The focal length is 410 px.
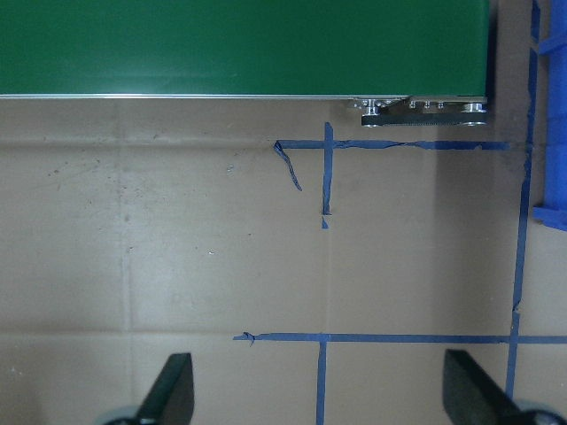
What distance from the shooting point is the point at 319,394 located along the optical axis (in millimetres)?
522

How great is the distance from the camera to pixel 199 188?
0.495 meters

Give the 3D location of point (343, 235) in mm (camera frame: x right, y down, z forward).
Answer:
(71, 26, 499)

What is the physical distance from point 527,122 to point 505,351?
0.926 feet

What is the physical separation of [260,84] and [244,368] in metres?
0.344

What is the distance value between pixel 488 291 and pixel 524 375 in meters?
0.121

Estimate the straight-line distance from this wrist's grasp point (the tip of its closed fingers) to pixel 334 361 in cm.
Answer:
38.2

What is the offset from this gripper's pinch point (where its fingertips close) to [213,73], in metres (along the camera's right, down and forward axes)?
(-0.084, -0.199, 0.252)

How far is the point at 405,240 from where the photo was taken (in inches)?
19.64

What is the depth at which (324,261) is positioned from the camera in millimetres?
503

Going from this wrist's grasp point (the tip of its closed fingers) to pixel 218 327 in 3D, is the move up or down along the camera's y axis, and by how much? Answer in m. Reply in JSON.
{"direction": "down", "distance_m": 0.084}

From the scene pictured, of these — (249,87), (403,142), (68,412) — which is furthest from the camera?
(68,412)

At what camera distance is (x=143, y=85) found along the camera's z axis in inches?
16.27

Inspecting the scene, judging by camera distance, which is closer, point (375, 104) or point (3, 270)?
point (375, 104)

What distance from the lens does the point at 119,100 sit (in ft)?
1.586

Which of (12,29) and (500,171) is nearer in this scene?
(12,29)

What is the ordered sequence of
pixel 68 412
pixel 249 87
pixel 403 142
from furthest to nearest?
pixel 68 412 → pixel 403 142 → pixel 249 87

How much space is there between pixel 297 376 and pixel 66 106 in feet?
1.420

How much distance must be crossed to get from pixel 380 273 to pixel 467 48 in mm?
264

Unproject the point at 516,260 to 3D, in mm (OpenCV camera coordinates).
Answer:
(282, 57, 500)

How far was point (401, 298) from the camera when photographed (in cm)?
50.7

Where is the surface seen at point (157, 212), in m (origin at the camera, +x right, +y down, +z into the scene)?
(-0.154, -0.001, 0.499)

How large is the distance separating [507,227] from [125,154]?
46.7 centimetres

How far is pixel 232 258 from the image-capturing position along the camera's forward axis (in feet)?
1.654

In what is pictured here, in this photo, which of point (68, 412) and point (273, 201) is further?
point (68, 412)

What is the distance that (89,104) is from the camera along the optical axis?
485 mm

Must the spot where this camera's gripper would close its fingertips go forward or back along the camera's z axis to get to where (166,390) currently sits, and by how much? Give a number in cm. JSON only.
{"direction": "back", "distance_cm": 4.1}
